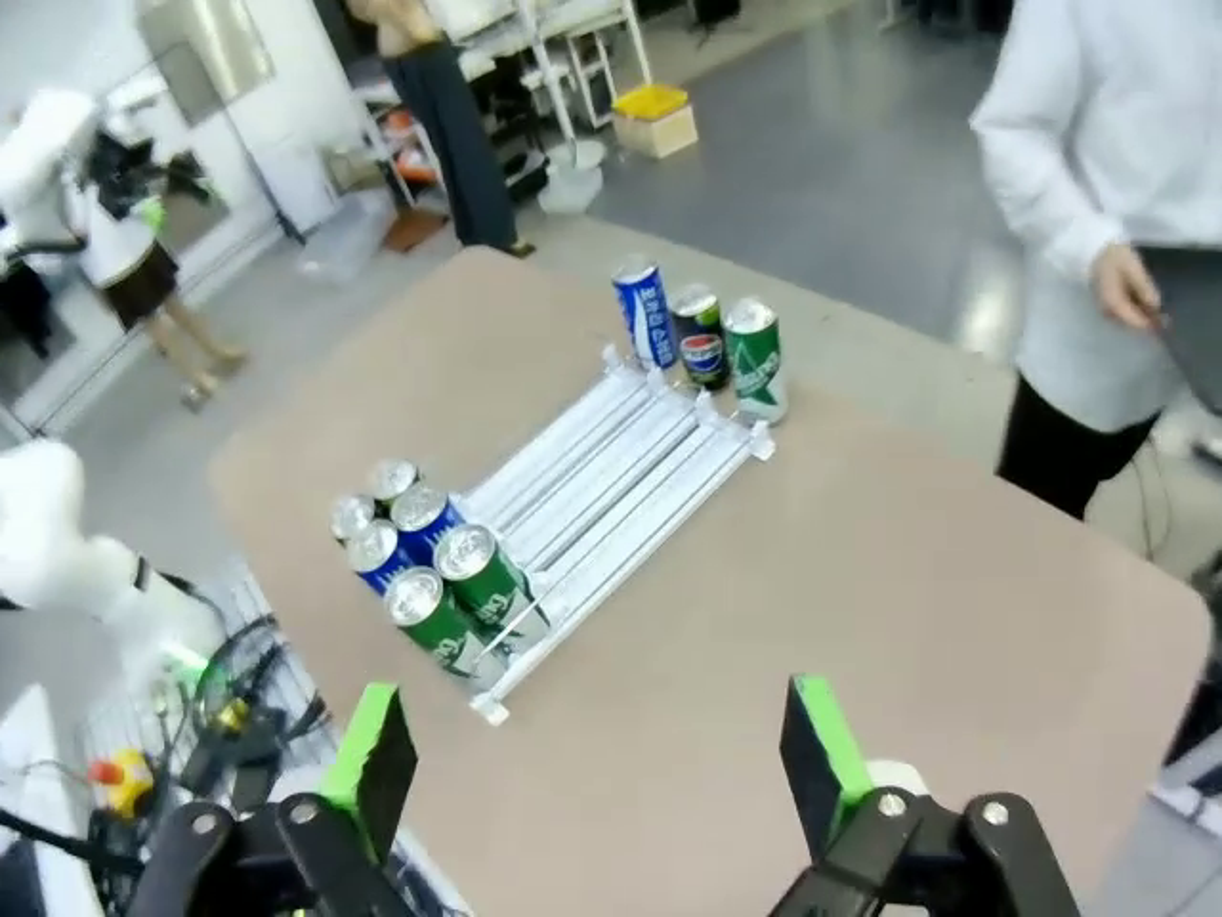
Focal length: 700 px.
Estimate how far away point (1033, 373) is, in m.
0.754
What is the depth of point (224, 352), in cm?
297.8
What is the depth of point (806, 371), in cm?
196.8
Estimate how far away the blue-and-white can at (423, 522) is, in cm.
60.3
